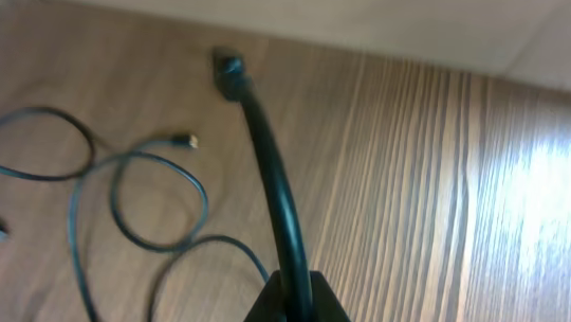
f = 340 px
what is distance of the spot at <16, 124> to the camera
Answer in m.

0.45m.

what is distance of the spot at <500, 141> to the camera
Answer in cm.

37cm.

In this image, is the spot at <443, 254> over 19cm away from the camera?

Yes.

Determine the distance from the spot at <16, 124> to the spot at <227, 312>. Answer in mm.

366mm.

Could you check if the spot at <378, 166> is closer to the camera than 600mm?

Yes.

